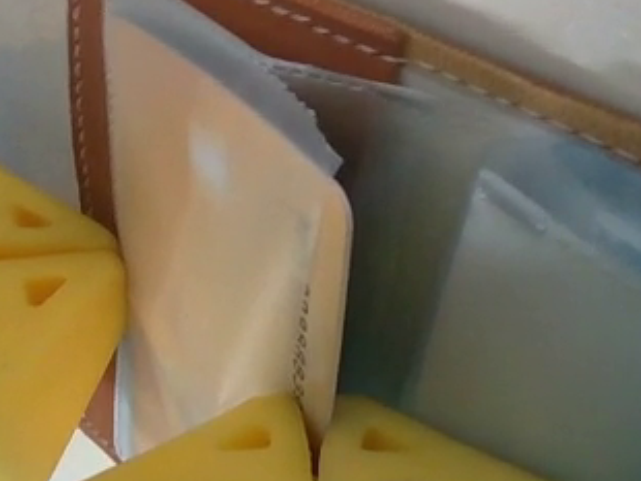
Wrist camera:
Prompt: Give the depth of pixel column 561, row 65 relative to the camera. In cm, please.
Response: 7.1

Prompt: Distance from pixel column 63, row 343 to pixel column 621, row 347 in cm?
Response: 7.6

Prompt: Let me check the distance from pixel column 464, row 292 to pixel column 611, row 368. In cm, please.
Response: 1.6

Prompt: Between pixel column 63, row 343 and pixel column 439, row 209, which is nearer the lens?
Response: pixel column 439, row 209

